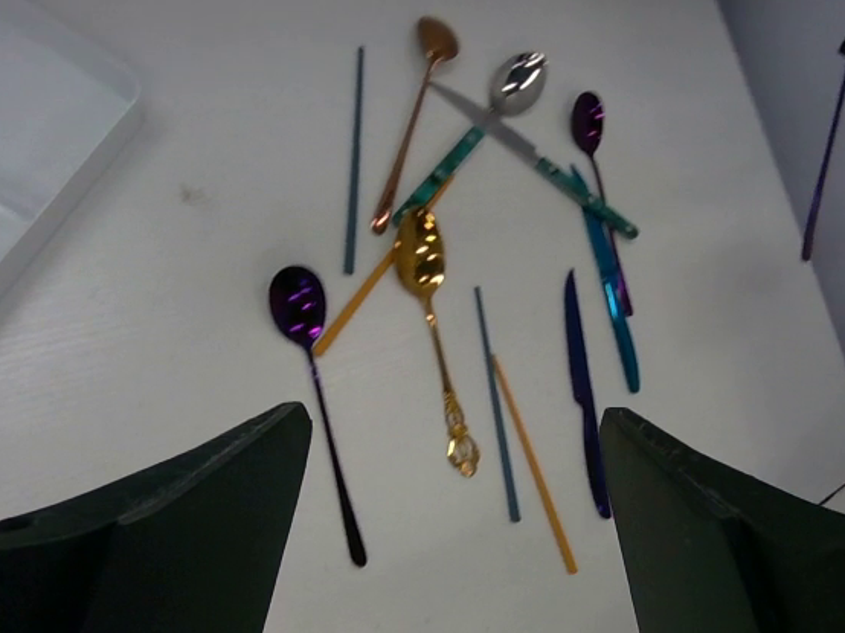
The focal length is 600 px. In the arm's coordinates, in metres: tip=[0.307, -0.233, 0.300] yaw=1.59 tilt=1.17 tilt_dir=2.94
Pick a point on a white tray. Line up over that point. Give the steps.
White tray: pixel (49, 134)
Where the gripper would land: (269, 461)
Gap right in the image ≈ -0.146 m
Gap up in the image ≈ 0.191 m
Image right, in the arm's axes = (cos(yaw), sin(yaw)) = (cos(1.59), sin(1.59)) = (-0.019, 1.000)
Image up, in the arm's axes = (-sin(yaw), cos(yaw)) = (-1.000, -0.019)
Move = gap right * image right + gap up * image up = -0.146 * (-0.019, 1.000) + 0.191 * (-1.000, -0.019) = (-0.188, -0.150) m
Goal = tip + move = (0.307, -0.233) + (-0.188, -0.150) = (0.119, -0.383) m
Length of the move = sqrt((-0.188)^2 + (-0.150)^2) = 0.241 m
Lined up before moving (within 0.02 m)? 0.241 >= 0.02, so no
